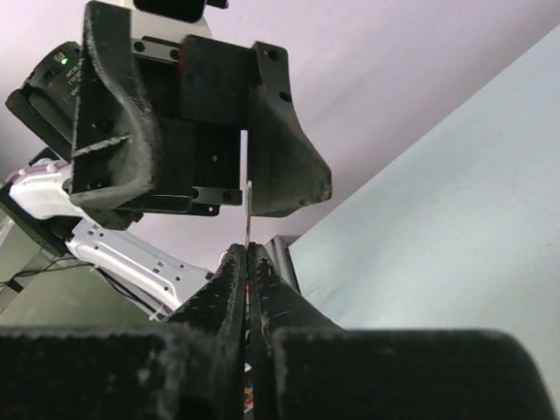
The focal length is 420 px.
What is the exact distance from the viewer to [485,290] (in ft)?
1.440

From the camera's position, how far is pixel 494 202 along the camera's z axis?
0.514 metres

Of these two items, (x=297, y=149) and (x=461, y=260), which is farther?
(x=461, y=260)

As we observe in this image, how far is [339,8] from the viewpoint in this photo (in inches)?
27.18

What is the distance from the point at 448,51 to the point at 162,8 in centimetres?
64.6

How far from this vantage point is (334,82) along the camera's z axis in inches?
29.23

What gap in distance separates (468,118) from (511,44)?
198 mm

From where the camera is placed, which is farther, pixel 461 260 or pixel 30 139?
pixel 30 139

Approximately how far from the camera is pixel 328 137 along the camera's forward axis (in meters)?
0.784

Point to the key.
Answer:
(247, 209)

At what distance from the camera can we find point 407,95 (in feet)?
2.518

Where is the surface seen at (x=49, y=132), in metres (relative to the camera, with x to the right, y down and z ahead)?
(-0.160, -0.054, 0.276)

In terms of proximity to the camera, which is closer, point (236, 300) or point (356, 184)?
point (236, 300)

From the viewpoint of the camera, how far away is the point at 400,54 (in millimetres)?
735

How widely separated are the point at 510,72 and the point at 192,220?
61.1 centimetres

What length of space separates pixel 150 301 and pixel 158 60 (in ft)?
2.332

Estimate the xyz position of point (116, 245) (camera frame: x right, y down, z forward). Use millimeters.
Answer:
(-206, 45, 513)

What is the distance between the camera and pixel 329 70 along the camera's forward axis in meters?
0.731
